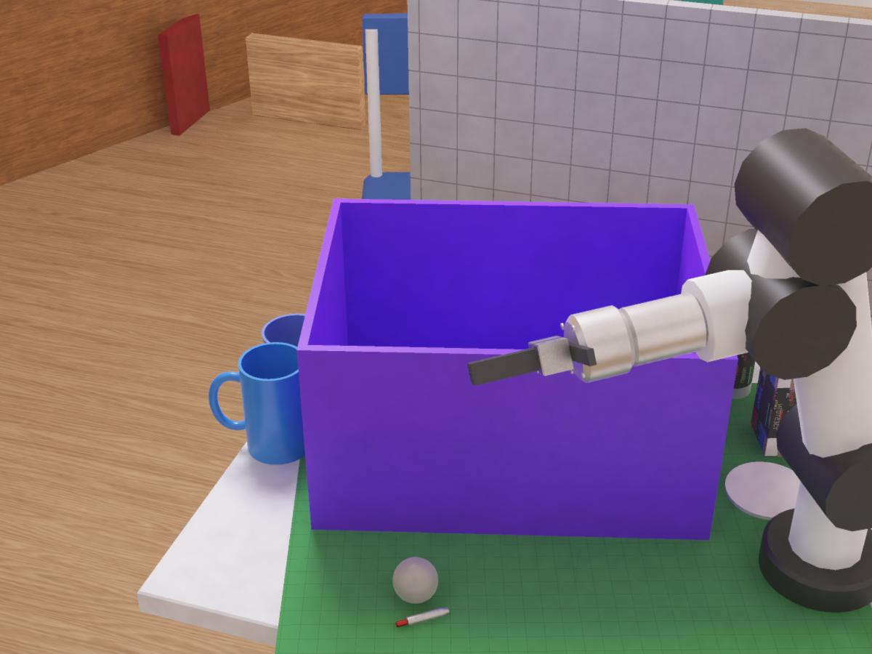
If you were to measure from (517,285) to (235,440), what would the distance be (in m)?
1.554

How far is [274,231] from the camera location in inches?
144.38

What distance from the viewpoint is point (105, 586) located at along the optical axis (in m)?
2.448

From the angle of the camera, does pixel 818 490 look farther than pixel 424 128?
No

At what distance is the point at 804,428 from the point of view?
1.082 metres

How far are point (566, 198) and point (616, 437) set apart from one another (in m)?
0.653

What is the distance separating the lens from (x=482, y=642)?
112.0 centimetres

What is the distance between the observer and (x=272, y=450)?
1320mm

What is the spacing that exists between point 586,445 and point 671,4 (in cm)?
66.9

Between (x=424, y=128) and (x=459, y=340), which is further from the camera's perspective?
(x=424, y=128)

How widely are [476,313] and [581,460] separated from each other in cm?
31.1

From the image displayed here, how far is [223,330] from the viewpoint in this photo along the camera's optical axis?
3218 mm

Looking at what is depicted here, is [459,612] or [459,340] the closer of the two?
[459,612]

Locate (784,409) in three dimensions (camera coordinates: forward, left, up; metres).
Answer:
(1.302, -0.369, -0.087)

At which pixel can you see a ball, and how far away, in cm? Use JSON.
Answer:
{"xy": [415, 580], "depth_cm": 113.4}

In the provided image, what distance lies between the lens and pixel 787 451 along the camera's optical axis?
1131 mm

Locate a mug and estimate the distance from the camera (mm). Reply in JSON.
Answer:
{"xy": [267, 402], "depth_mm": 1285}

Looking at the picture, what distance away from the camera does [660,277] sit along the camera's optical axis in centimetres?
140.2

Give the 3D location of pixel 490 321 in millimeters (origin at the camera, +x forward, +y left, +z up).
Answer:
(1445, -64, 6)
